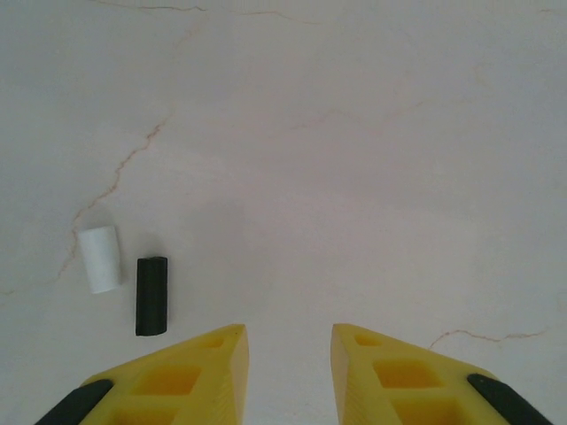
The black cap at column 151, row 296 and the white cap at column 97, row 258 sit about 3.1 cm from each other.
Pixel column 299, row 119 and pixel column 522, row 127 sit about 15.2 cm from each other.
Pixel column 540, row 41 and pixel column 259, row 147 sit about 20.5 cm from each other.
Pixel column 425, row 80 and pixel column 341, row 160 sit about 7.6 cm from each other.
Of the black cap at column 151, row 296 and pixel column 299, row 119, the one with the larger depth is pixel column 299, row 119.
